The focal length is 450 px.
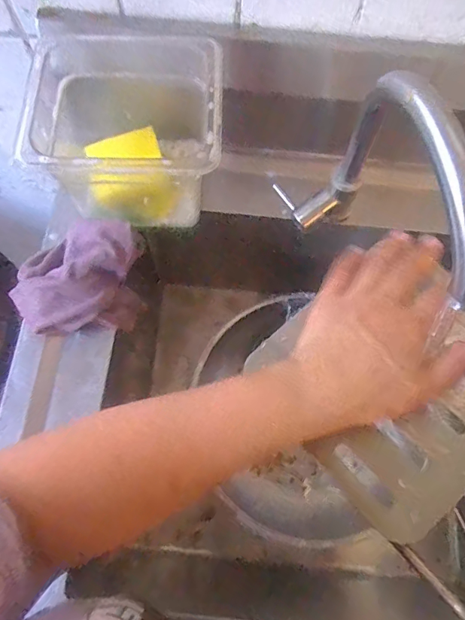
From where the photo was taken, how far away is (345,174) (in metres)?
0.431

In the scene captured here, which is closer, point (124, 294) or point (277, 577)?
point (124, 294)

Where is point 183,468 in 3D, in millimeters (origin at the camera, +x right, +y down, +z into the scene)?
(-29, 94, 264)

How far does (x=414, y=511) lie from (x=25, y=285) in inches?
15.82

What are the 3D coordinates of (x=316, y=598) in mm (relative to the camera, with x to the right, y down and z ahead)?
(107, 368, 570)

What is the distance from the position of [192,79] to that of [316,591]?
0.623 meters

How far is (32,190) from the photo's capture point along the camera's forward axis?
0.811 m

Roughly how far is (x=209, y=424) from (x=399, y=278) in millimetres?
176

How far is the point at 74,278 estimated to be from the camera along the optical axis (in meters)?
0.445

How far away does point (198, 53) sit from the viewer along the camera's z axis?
43.1 cm

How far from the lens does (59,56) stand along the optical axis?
42.8 cm

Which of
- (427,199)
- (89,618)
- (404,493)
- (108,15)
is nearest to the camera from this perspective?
(89,618)

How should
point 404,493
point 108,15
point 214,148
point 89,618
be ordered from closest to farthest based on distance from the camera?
point 89,618
point 404,493
point 214,148
point 108,15

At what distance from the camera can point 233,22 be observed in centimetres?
44.0

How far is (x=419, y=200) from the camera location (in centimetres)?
55.8

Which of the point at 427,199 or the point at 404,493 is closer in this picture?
the point at 404,493

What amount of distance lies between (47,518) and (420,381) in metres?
0.240

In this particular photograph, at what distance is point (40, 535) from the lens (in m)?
0.244

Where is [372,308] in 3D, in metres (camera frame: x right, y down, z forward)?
(0.100, -0.001, 0.320)

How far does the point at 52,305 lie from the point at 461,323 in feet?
1.202

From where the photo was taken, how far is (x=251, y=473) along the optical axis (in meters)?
0.607

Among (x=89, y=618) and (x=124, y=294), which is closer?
(x=89, y=618)
